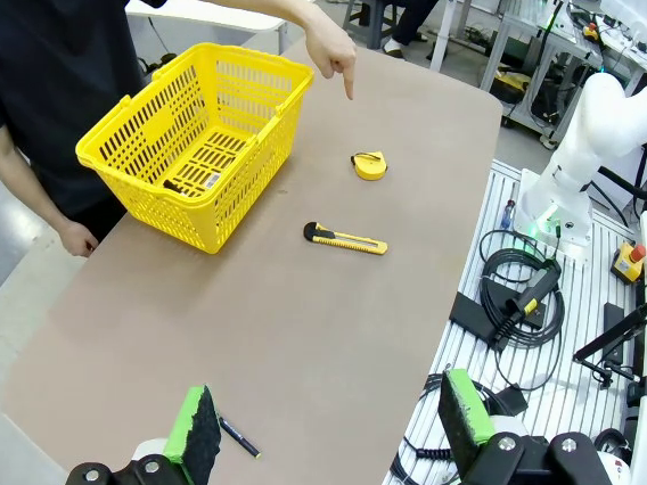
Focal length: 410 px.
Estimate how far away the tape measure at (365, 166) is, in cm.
80.8
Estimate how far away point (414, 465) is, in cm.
63.8
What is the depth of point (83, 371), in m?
0.568
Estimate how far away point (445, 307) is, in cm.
64.5
